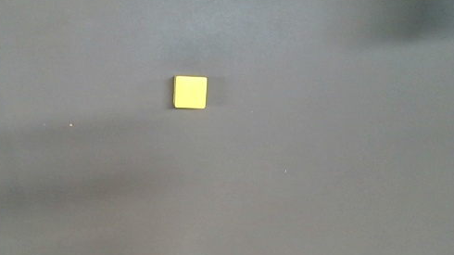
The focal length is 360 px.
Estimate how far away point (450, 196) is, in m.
0.689
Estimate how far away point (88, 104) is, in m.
0.611
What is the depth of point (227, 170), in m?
0.651
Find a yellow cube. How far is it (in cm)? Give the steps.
Pixel: (190, 92)
Edges: (172, 92), (207, 92)
Size in the image = 207 - 172 = 35 px
Actual size ~ 5.5 cm
Distance from the camera = focal length * actual size / size in the image = 360 * 5.5 / 35 = 56.6 cm
